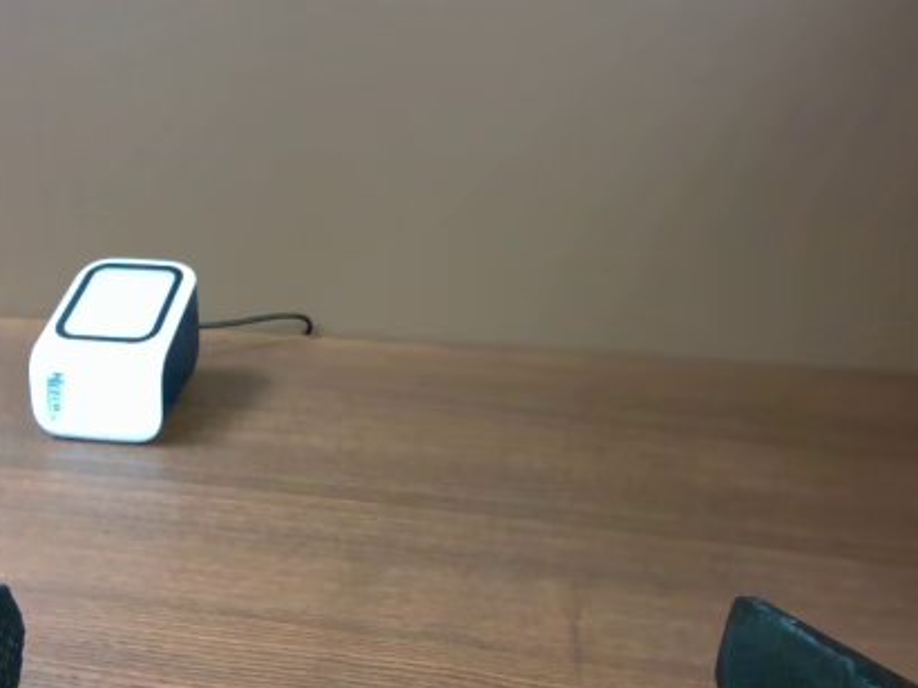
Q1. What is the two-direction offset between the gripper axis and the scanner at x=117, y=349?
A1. 6 in left, 4 in down

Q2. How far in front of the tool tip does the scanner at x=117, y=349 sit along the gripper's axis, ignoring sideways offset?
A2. 14 in

